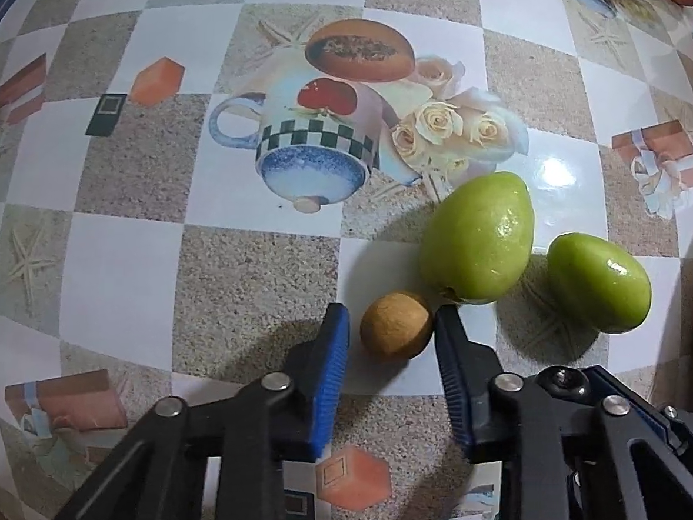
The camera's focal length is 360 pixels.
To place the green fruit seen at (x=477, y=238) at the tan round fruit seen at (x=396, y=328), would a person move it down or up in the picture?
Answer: Down.
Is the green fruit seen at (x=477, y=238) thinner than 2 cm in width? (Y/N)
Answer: N.
